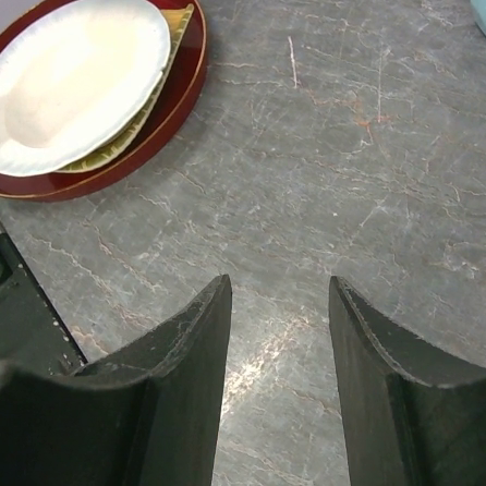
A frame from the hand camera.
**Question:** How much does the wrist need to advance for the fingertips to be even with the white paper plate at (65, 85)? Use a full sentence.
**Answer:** Projected onto the approach axis, the distance from the fingertips to the white paper plate at (65, 85) comes to 30.3 centimeters.

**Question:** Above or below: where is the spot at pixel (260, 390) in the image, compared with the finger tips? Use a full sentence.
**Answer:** In the image, the spot at pixel (260, 390) is below the finger tips.

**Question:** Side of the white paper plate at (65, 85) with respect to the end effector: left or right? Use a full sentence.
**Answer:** Relative to the end effector, the white paper plate at (65, 85) falls on the left.

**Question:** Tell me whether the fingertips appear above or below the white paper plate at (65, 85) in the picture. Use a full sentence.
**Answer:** In the picture, the fingertips are below the white paper plate at (65, 85).

